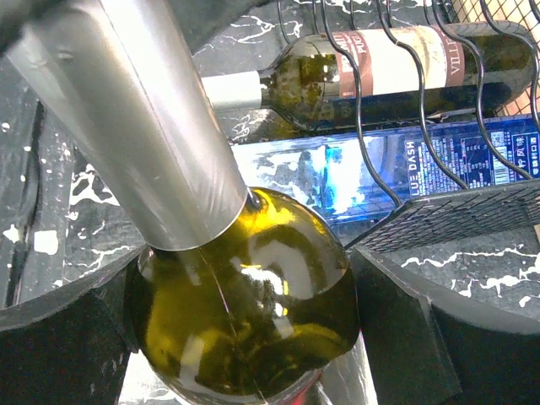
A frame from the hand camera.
Estimate the camera's range to the spot at pixel x=199, y=353. Give it in metres. Number only.
0.09
Determine whether the spot at pixel x=48, y=205 is located at a distance greater than 0.1 m from the camera.
Yes.
Which is the closer of the two, the spot at pixel x=386, y=294 or the spot at pixel x=83, y=320?
spot at pixel x=83, y=320
